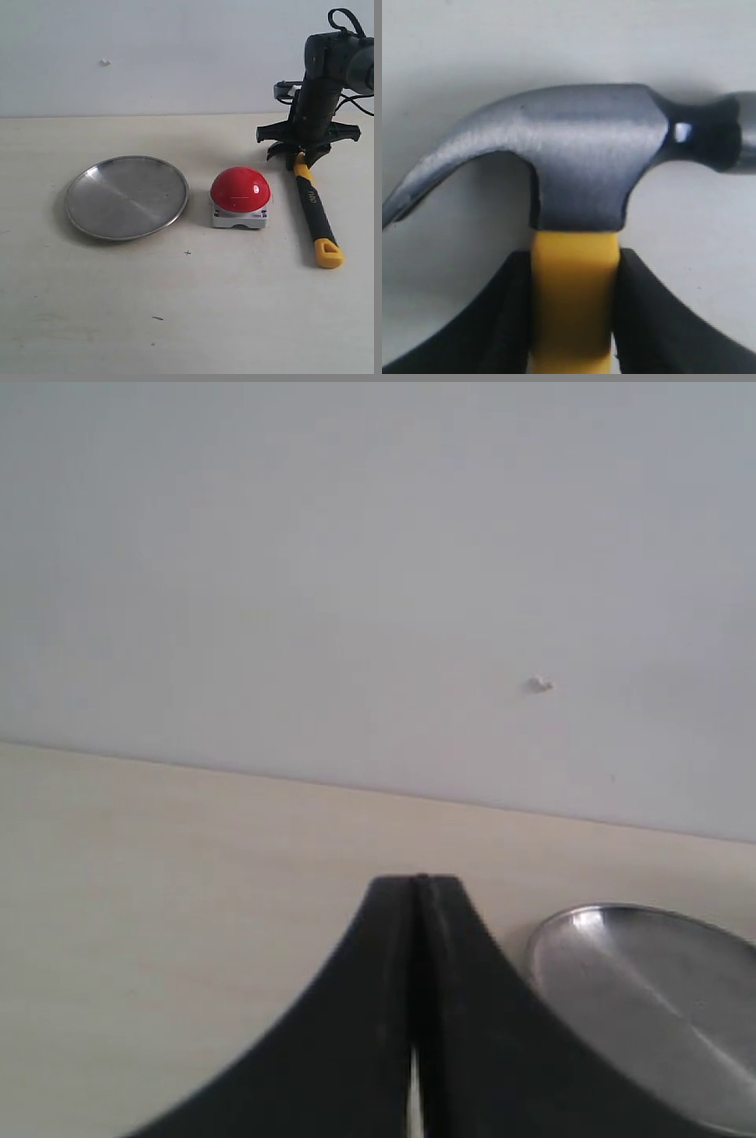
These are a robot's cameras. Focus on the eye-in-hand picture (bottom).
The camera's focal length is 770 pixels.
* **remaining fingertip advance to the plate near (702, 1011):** 28.3 centimeters
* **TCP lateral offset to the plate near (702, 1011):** 17.3 centimeters right
